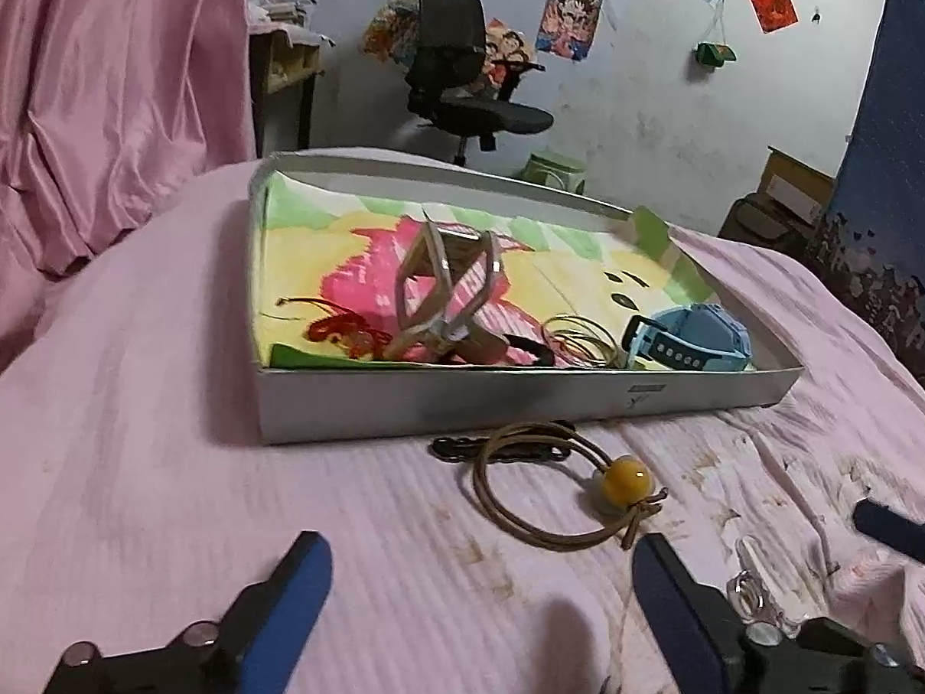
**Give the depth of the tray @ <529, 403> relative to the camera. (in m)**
about 0.184 m

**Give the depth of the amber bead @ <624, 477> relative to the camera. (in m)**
about 0.161 m

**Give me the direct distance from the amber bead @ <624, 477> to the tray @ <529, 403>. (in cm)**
about 4.8 cm

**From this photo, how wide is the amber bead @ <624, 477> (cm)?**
about 1.9 cm

